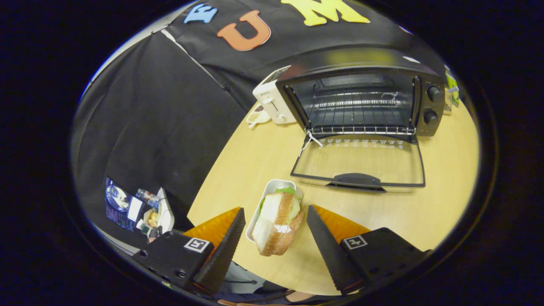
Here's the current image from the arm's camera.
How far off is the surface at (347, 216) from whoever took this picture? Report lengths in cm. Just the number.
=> 18.7
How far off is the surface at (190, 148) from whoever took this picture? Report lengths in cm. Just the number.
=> 77.2
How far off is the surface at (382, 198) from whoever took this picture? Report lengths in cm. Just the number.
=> 16.8
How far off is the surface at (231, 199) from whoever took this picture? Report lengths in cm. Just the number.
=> 34.9
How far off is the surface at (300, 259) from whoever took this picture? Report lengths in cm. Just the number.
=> 16.8
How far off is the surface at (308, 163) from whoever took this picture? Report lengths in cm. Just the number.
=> 30.0
